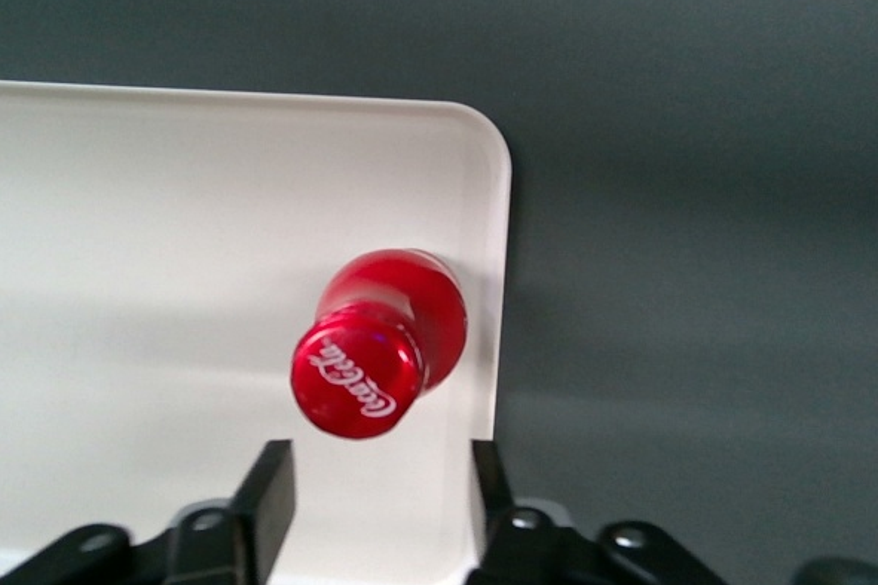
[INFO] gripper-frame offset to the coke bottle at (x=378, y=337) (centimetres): right by 0.3, up by 4.3, back by 2.8
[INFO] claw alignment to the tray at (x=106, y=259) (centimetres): left by 15.5, up by 4.1
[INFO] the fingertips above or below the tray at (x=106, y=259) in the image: below
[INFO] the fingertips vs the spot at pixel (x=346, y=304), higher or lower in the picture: lower
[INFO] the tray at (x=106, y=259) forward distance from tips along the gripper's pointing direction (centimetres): 15.9
